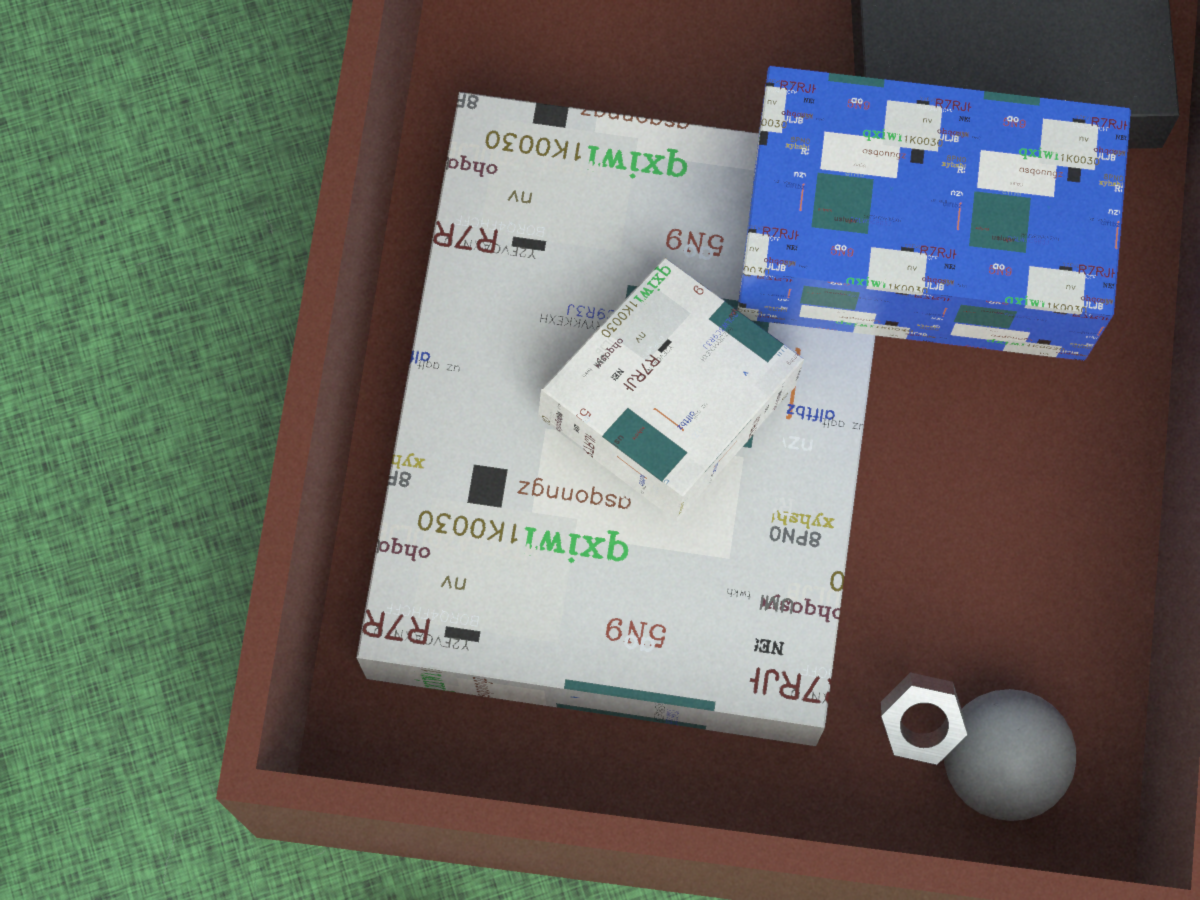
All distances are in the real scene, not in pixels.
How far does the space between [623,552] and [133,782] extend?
0.797 feet

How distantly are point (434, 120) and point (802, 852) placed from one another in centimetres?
41.3

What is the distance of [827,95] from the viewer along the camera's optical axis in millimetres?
1089

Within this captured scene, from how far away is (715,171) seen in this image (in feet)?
3.785

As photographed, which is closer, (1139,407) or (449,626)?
(449,626)

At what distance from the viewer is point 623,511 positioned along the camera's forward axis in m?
1.110

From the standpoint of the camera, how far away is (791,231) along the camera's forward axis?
42.28 inches

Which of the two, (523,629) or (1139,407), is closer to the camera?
(523,629)

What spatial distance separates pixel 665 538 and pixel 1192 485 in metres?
0.228

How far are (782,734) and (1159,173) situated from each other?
32.9 centimetres

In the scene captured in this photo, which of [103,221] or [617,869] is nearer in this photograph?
[617,869]

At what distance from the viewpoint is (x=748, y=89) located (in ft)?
3.998

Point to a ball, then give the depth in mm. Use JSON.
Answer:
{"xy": [1012, 756], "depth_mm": 1073}

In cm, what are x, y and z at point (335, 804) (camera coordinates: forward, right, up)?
(100.8, -10.5, -14.1)

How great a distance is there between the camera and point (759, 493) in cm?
111.2

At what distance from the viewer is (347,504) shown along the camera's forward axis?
45.77 inches

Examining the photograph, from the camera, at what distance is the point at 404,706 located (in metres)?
1.137

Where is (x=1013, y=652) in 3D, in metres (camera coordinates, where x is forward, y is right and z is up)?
(1.142, 0.186, -0.091)
